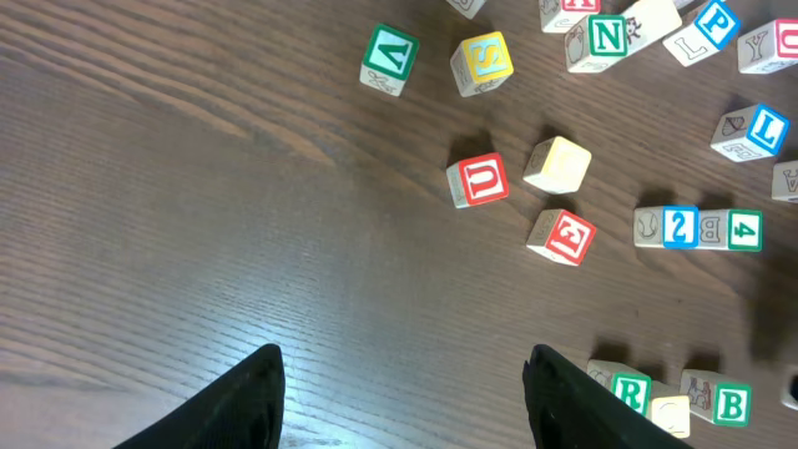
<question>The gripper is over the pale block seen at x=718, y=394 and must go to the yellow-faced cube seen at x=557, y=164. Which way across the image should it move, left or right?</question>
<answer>left</answer>
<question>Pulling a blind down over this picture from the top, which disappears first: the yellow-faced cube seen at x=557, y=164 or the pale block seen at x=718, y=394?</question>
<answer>the yellow-faced cube</answer>
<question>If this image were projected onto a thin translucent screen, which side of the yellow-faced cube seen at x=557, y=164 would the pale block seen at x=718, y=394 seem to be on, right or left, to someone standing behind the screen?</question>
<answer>left</answer>
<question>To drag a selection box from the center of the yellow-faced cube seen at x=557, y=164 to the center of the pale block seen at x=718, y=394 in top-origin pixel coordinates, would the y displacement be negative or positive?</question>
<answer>positive</answer>
